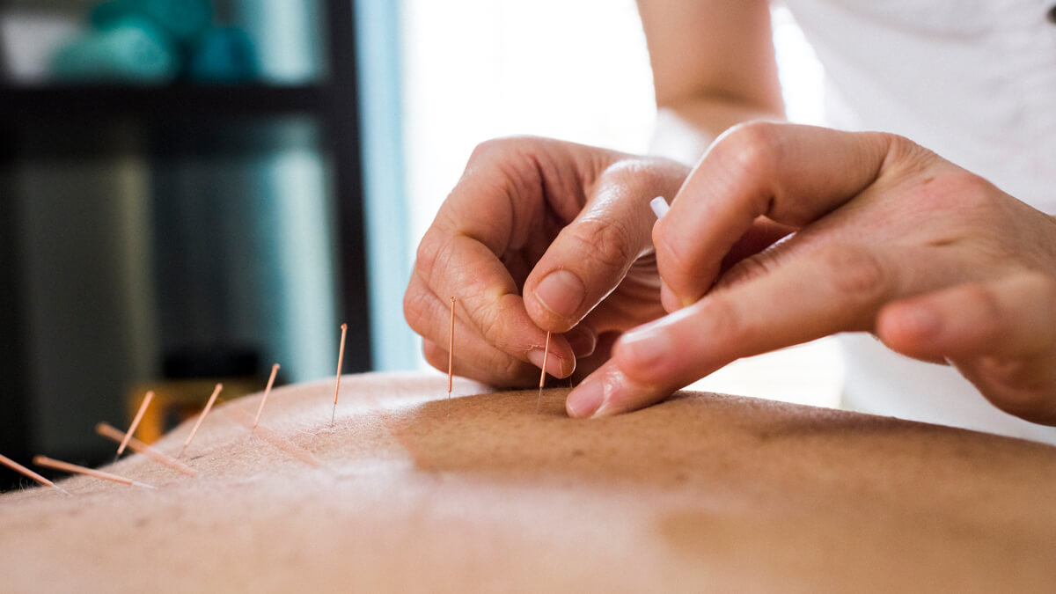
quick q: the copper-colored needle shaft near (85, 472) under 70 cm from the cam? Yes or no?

Yes.

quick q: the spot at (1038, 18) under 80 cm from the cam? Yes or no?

Yes.

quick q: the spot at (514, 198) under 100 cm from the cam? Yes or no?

Yes.

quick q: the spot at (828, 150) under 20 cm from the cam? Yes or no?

No.

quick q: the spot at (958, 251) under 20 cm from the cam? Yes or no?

No.

